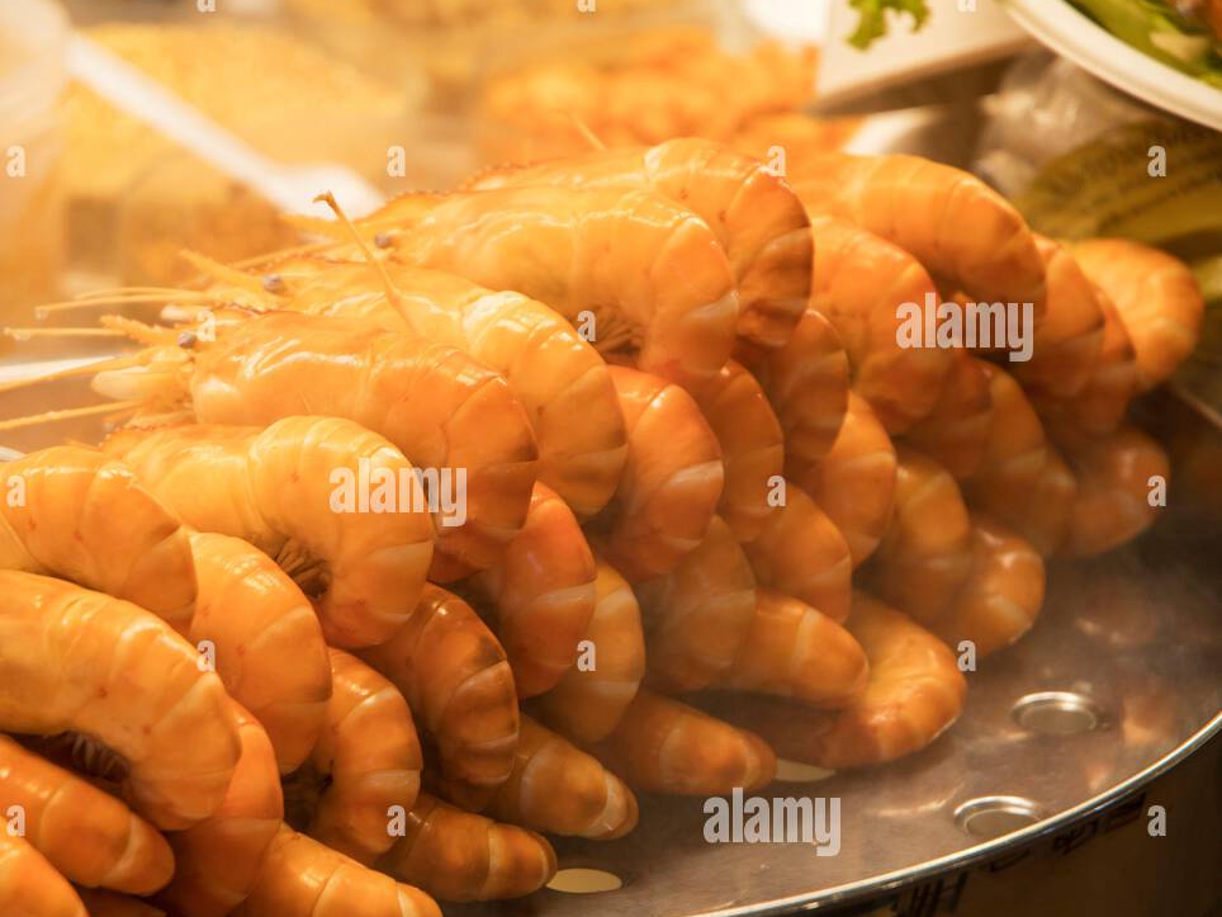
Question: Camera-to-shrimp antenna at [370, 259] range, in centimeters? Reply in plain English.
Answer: From where the picture was taken, the shrimp antenna at [370, 259] is about 62.2 centimeters away.

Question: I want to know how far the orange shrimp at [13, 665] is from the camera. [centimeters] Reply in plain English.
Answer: From the lens, the orange shrimp at [13, 665] is about 52.6 centimeters away.

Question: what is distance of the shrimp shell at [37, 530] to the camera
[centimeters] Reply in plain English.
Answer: The shrimp shell at [37, 530] appears at a camera distance of 54.1 centimeters.

